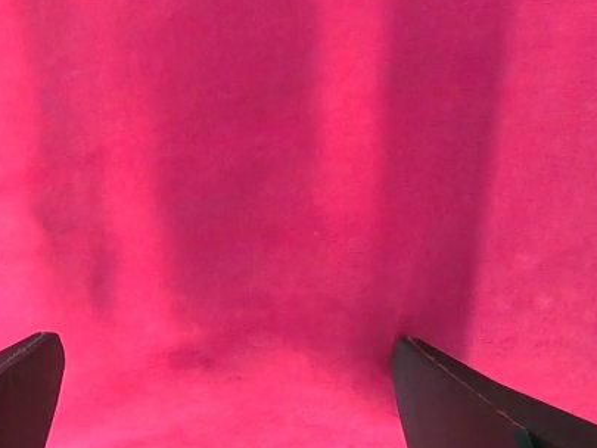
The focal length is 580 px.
* **remaining gripper advance to the pink cloth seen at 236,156:** 3.0 cm
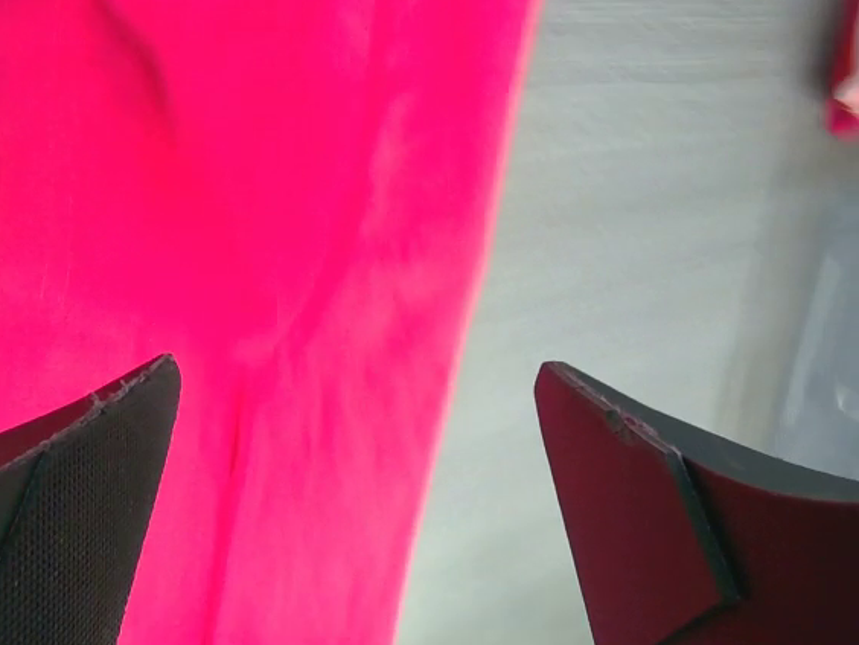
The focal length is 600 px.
* **remaining gripper advance to the pink cloth seen at 217,139:** 9.8 cm
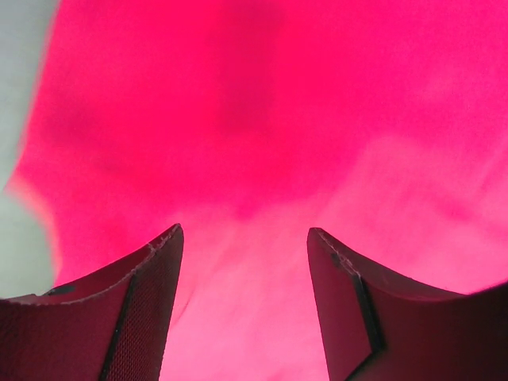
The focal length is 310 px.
* **remaining gripper advance to the pink cloth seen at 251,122:** 4.1 cm
